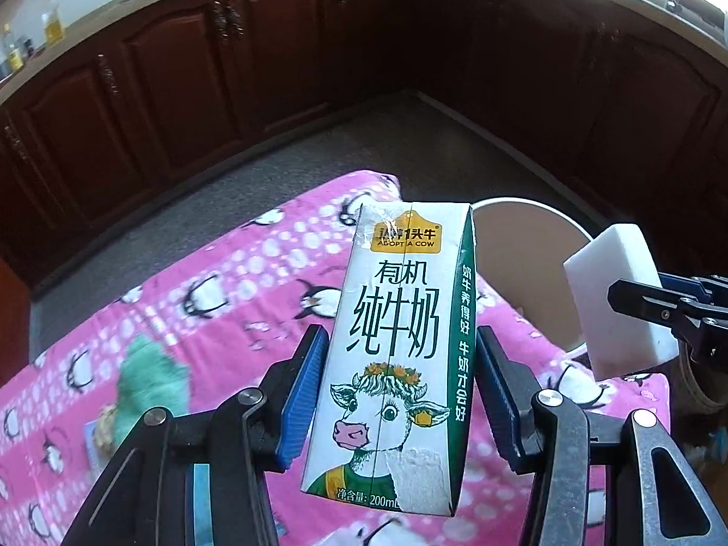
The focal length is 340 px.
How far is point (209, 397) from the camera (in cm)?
23.6
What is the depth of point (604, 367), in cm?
16.6
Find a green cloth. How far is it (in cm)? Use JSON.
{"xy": [151, 380], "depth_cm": 17.6}
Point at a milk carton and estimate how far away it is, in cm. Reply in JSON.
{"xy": [393, 408], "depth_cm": 9.2}
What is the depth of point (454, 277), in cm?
11.4
